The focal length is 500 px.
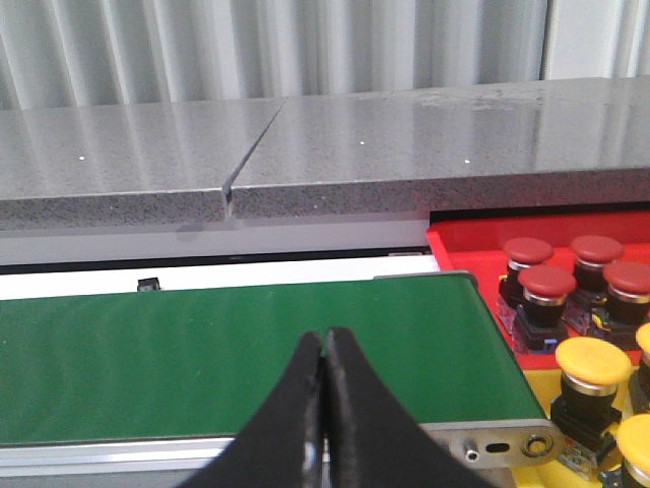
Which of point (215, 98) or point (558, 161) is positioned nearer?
point (558, 161)

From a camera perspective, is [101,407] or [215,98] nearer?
[101,407]

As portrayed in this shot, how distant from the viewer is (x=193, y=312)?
0.364 metres

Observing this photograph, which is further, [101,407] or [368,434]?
[101,407]

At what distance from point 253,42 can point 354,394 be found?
109.4 centimetres

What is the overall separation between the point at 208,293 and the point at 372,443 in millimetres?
330

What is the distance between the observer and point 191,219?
547 mm

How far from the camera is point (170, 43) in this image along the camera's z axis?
1.056 metres

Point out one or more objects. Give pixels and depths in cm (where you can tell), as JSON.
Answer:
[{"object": "yellow tray", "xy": [538, 380]}, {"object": "red tray", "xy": [467, 245], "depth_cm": 55.8}, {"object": "belt", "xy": [203, 345], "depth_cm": 32.8}]

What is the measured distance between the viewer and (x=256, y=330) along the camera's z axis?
0.338 metres

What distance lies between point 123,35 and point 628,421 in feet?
3.644

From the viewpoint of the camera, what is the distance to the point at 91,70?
1101mm

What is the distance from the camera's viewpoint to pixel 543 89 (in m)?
0.947

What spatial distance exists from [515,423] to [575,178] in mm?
344

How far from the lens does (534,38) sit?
1036mm

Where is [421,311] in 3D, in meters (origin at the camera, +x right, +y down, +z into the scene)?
(0.069, 0.055, 0.345)

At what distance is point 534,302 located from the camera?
0.356 metres

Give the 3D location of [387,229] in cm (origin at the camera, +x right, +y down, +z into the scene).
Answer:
(7.4, -0.3, 56.3)
